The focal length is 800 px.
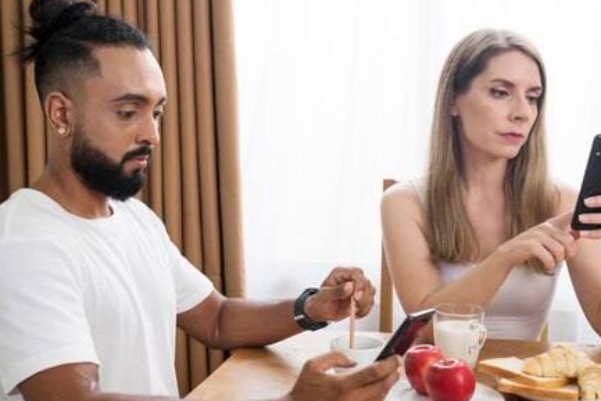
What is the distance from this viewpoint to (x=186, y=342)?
2.50 metres

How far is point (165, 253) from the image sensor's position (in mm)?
1609

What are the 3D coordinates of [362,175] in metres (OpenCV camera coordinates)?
(0.19, -0.07, 2.40)

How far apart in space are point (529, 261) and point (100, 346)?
0.98 metres

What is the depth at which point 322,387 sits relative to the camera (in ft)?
3.49

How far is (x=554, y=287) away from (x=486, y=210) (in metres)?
0.25

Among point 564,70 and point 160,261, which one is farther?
point 564,70

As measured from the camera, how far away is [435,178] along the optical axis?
1952 mm

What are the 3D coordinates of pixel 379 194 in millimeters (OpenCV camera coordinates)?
(238, -17, 2411)

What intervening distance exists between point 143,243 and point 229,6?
3.55ft

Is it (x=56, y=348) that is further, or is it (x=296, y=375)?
(x=296, y=375)

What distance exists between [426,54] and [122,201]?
45.8 inches

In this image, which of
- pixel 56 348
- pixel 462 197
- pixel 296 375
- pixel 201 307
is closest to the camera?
pixel 56 348

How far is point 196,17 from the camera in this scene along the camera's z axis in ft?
7.85

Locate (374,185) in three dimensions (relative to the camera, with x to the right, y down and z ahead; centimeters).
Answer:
(22, -5, 241)

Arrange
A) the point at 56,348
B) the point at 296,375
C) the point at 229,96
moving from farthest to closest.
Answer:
the point at 229,96, the point at 296,375, the point at 56,348

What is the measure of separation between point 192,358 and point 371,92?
0.98m

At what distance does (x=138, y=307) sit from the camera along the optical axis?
140 cm

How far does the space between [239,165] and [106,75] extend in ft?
3.53

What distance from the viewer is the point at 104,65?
137 centimetres

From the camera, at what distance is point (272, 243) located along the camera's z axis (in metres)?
2.49

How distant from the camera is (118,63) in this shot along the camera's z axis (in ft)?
4.51

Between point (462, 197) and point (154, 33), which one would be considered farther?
point (154, 33)
